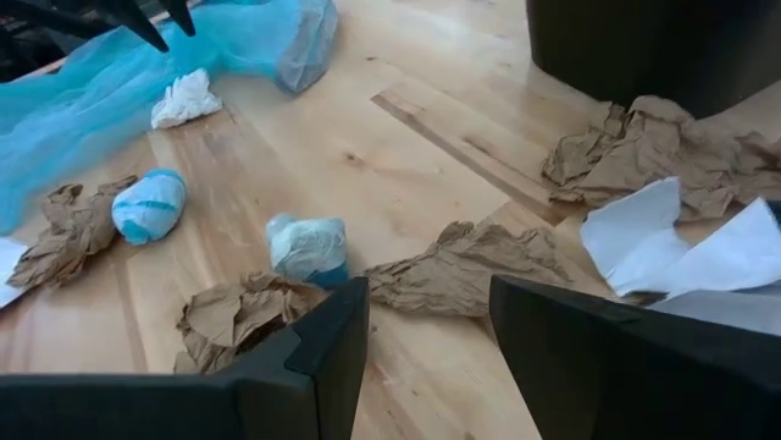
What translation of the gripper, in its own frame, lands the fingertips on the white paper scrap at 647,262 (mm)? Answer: It's 110 mm right, 27 mm down and 72 mm forward in the gripper's frame.
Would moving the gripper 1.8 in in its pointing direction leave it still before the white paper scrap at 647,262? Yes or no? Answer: yes
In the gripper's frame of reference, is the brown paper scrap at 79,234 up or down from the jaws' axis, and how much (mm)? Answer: Move the gripper 48 mm down.
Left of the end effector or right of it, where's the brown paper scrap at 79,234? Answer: Left for the brown paper scrap at 79,234.
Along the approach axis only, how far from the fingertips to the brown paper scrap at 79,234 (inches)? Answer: Around 6.2 in to go.
